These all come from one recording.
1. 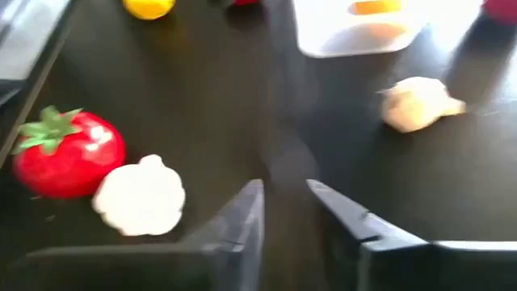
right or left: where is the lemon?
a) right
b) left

b

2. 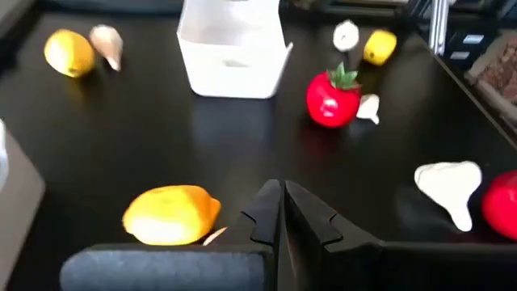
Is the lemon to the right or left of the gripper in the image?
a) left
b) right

a

